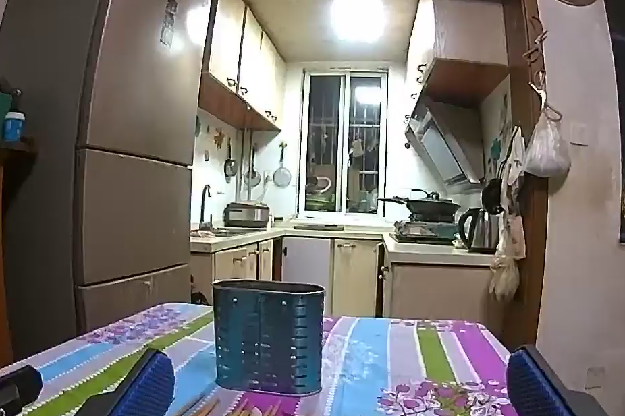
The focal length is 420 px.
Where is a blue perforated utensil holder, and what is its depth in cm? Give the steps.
Pixel: (266, 321)
Edges: (215, 335), (321, 339)
Size in pixels = sqrt((321 - 215)^2 + (339 - 335)^2) = 106 px
Real size: about 14.1 cm
Depth = focal length * real size / size in pixels = 420 * 14.1 / 106 = 55.9 cm
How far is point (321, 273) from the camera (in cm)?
328.7
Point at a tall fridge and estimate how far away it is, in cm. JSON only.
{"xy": [97, 50], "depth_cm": 87.7}
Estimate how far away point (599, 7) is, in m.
1.370
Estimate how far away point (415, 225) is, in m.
2.315
